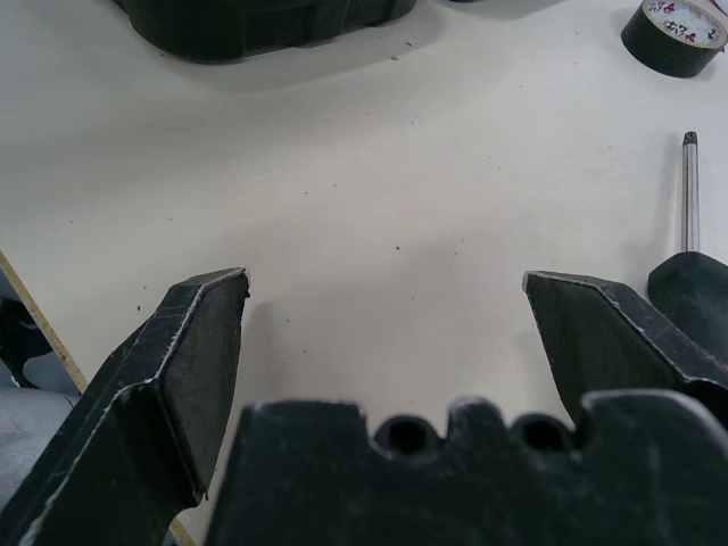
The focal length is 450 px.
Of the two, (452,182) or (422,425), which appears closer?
(422,425)

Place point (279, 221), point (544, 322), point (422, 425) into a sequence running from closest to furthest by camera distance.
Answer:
point (422, 425) < point (544, 322) < point (279, 221)

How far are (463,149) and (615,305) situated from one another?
117 millimetres

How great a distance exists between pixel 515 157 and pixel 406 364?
0.107 metres

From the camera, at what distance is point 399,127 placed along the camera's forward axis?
0.178 m

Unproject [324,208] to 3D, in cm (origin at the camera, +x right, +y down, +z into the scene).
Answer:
(-1.1, -1.9, 14.6)

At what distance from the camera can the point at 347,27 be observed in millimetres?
201

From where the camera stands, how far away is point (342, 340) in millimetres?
119

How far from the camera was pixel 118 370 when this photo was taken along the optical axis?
0.198ft

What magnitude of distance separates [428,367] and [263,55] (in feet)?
0.467

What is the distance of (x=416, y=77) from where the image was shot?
199 mm

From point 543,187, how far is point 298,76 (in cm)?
10.7

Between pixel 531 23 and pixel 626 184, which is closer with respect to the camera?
pixel 626 184

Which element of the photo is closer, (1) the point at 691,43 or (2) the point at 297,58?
(2) the point at 297,58

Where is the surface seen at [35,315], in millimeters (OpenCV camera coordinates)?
(-78, 12, 108)

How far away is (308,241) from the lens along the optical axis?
0.136 m

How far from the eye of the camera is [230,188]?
0.468ft

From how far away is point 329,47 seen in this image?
0.644ft

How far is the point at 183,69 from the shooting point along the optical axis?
17.2cm

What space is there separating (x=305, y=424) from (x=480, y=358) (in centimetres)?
7.8

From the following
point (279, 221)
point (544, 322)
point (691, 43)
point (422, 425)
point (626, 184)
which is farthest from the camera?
point (691, 43)

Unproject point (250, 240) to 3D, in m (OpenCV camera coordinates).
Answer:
(-0.031, -0.008, 0.132)

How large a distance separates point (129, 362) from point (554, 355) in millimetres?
78
